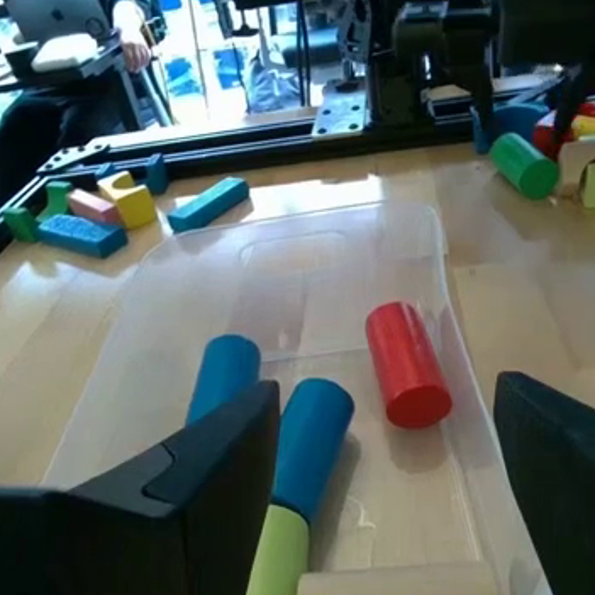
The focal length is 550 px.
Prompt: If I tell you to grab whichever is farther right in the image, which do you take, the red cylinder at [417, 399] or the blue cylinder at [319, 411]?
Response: The red cylinder

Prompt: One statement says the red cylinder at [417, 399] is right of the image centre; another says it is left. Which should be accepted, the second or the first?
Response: The first

